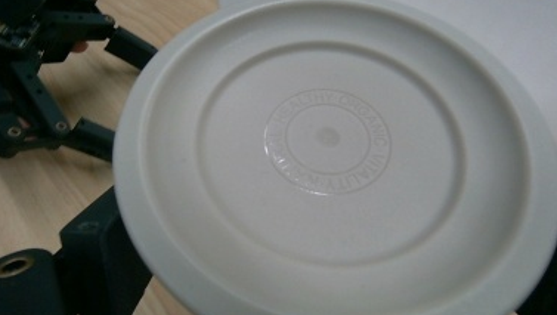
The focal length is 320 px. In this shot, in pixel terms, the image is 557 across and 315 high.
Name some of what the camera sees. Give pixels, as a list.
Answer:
- round white lid (337, 164)

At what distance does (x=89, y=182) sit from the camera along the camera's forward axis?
0.702 ft

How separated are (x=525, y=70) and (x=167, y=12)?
32.5 centimetres

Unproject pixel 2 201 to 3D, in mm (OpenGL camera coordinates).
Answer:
(-178, -29, -207)

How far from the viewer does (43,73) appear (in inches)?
11.20

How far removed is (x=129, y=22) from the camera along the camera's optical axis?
33.1cm

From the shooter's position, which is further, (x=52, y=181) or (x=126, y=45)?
(x=126, y=45)

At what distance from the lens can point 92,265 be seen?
0.213ft

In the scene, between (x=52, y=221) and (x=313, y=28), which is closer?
(x=313, y=28)

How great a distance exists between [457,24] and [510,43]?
36 millimetres

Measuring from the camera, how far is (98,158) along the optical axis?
0.672 ft

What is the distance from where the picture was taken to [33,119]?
17.9 cm

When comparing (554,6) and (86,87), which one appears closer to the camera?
(554,6)

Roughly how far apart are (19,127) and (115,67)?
13.7 centimetres

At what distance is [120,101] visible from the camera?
10.27 inches

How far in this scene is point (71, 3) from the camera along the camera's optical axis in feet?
0.76

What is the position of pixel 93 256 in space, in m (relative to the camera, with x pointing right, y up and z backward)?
(-0.037, -0.020, -0.064)

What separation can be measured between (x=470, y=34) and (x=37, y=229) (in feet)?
1.01
